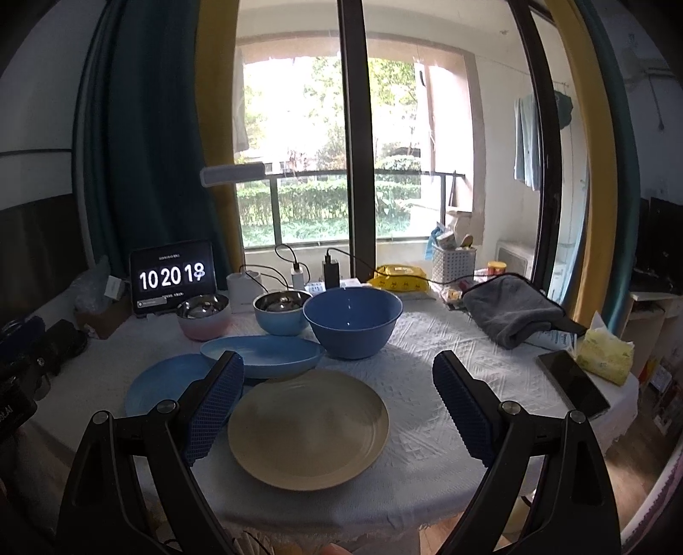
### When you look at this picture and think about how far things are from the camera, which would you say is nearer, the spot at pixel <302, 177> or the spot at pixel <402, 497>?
the spot at pixel <402, 497>

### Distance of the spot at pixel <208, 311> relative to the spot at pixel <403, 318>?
419mm

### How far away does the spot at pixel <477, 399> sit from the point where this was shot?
74mm

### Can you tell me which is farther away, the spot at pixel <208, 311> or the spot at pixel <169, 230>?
the spot at pixel <169, 230>

